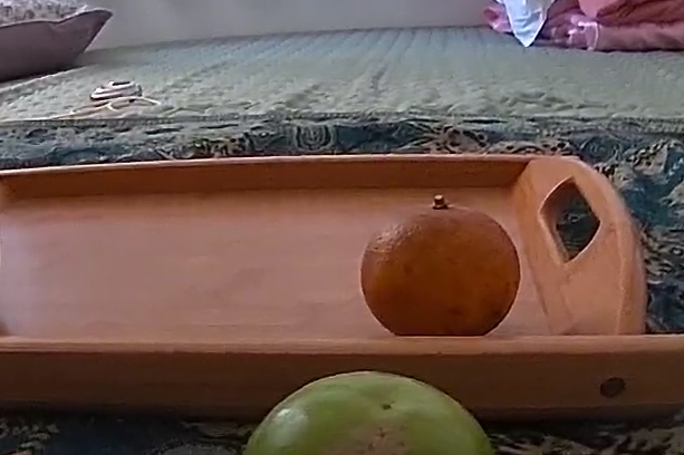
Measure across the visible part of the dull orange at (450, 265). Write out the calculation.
True size: about 5.2 cm
Edges: (360, 265), (520, 265)
Size in the image = 520 - 360 = 160 px
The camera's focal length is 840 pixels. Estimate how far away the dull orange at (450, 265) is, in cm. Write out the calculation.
Distance = focal length * true size / size in the image = 840 * 5.2 / 160 = 27.3 cm
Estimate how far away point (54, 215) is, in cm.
44.6
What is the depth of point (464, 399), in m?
0.244
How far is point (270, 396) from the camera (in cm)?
24.7
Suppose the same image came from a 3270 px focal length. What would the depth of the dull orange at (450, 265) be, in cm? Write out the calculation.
Distance = focal length * true size / size in the image = 3270 * 5.2 / 160 = 106.3 cm
